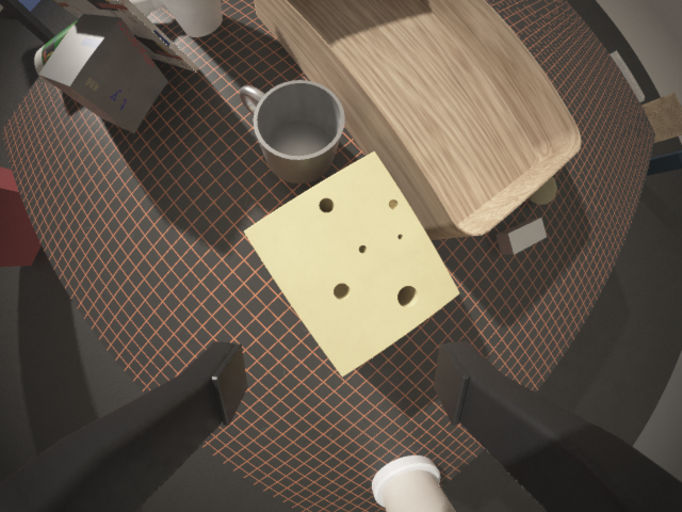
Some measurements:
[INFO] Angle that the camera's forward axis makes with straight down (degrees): 7
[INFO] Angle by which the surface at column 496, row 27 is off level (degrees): 90
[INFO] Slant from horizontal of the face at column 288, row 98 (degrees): 90
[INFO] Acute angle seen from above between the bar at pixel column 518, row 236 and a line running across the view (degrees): 20
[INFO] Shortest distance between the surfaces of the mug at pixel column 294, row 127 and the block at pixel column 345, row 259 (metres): 0.018
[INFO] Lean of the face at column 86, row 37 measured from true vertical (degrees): 90
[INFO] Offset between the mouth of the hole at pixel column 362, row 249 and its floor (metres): 0.011
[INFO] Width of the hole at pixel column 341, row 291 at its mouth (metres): 0.013
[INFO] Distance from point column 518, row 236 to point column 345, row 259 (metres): 0.213
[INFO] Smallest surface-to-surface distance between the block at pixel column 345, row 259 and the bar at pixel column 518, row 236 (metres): 0.107
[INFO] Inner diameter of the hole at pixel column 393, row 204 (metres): 0.008
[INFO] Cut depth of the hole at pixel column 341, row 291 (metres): 0.016
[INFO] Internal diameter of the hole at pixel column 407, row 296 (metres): 0.017
